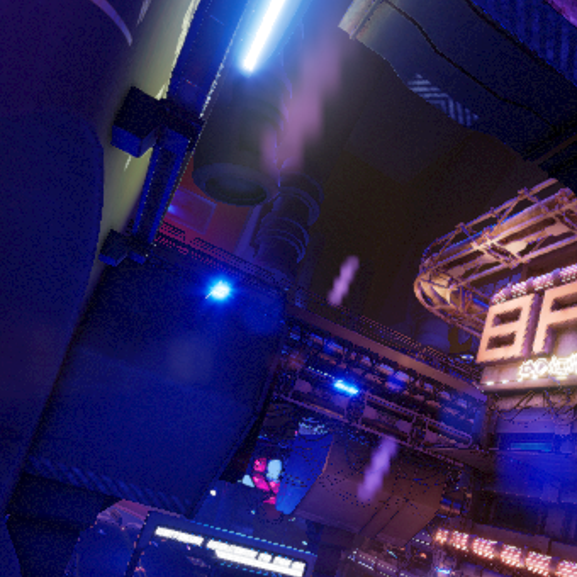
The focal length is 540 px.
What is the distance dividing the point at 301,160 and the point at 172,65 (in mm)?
68856

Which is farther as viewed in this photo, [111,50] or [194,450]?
[194,450]

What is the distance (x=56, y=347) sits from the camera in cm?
1296

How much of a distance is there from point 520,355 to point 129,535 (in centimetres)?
4953

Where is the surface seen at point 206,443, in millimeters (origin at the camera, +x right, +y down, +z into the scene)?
(-2322, 4577, 15685)

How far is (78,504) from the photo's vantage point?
16.4 meters

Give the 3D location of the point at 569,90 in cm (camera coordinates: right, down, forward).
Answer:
(432, -298, 829)

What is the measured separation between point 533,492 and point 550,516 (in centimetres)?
125

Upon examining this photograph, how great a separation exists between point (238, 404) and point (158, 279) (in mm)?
3988

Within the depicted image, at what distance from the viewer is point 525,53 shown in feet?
26.5

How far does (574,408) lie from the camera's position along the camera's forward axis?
21420mm

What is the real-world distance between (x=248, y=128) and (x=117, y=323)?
22.9 ft

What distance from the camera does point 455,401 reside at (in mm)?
35757

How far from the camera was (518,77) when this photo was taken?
845cm

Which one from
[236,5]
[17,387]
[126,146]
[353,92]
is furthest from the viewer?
[353,92]

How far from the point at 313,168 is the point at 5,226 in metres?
69.0

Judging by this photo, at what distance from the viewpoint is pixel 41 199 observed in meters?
9.28

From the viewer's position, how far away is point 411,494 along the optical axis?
3760cm

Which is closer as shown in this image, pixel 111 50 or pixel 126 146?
pixel 111 50

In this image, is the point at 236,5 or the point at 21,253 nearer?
the point at 236,5

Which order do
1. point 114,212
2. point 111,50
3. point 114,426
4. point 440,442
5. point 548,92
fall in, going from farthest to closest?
1. point 440,442
2. point 114,426
3. point 114,212
4. point 548,92
5. point 111,50

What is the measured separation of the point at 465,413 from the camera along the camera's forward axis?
3523 centimetres

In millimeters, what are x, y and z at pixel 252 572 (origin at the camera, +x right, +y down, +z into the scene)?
(-1072, 8507, 15433)
